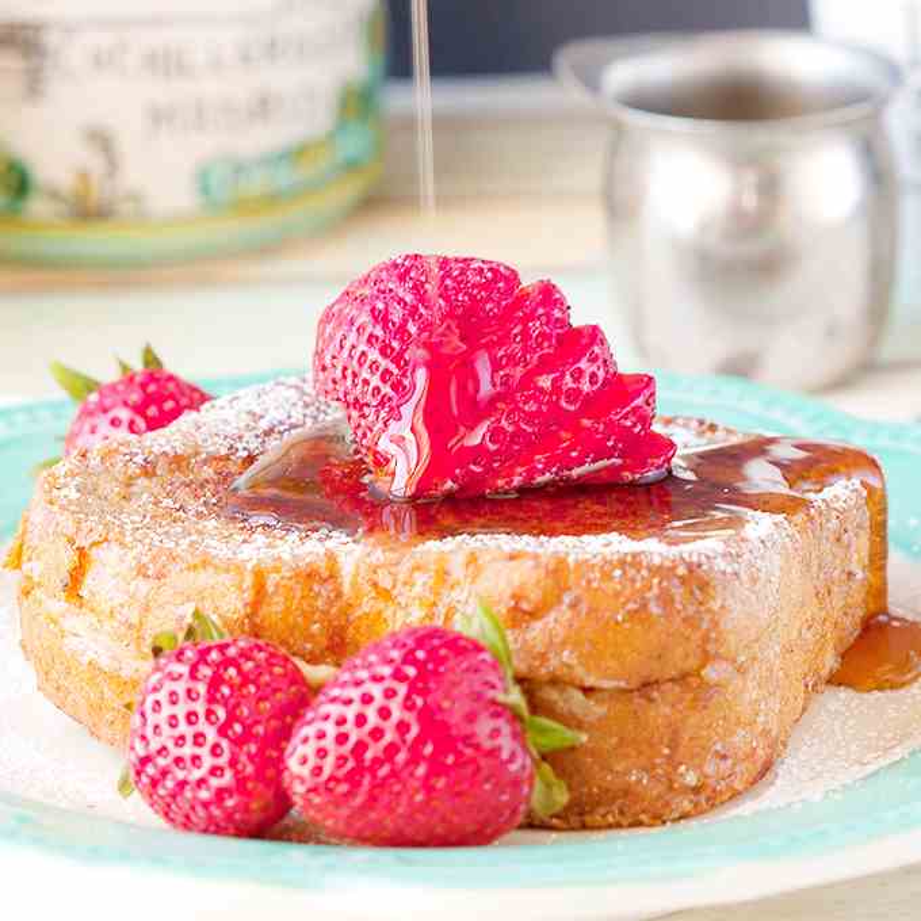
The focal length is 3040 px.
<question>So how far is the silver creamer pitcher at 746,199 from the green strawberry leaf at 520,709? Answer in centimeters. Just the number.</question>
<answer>24.3</answer>
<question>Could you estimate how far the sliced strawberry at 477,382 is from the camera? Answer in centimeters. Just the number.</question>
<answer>40.8</answer>
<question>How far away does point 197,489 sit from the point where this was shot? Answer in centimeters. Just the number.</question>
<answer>42.7</answer>
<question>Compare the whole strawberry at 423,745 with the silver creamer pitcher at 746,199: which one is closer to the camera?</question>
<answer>whole strawberry</answer>
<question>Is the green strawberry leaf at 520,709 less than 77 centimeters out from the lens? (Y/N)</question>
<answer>Y</answer>
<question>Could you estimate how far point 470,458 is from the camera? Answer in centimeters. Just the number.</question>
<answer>41.0</answer>
